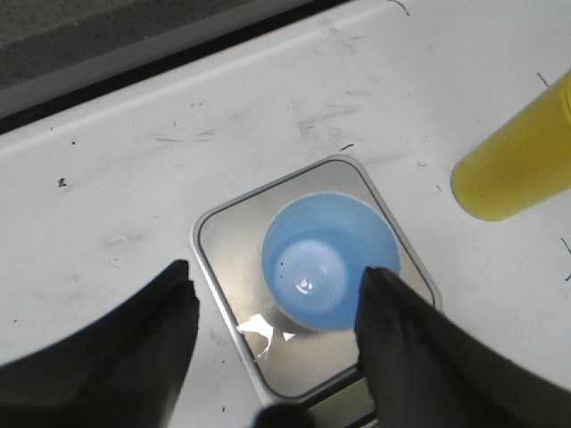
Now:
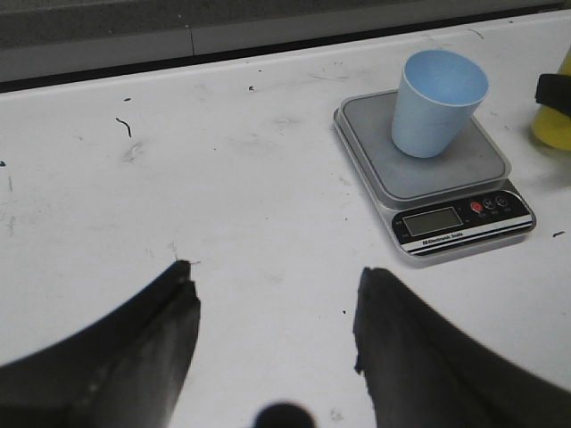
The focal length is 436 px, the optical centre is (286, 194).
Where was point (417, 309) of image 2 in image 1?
on the gripper
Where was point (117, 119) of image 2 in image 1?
out of view
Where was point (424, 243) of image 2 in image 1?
out of view
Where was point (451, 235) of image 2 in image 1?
out of view
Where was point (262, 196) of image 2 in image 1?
hidden
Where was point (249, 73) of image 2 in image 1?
[56, 150]
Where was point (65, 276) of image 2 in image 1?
out of view
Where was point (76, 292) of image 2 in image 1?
out of view
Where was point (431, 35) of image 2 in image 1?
[333, 20]
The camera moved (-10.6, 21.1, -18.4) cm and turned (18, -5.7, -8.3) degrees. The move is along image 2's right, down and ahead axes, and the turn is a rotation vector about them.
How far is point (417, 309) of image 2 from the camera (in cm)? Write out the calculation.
Match in image 1: it moves with the camera, so can't triangulate
Estimated depth ≈ 9.5 cm
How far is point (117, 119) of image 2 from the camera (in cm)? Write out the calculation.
Match in image 1: out of view, so can't triangulate
Estimated depth ≈ 49.9 cm
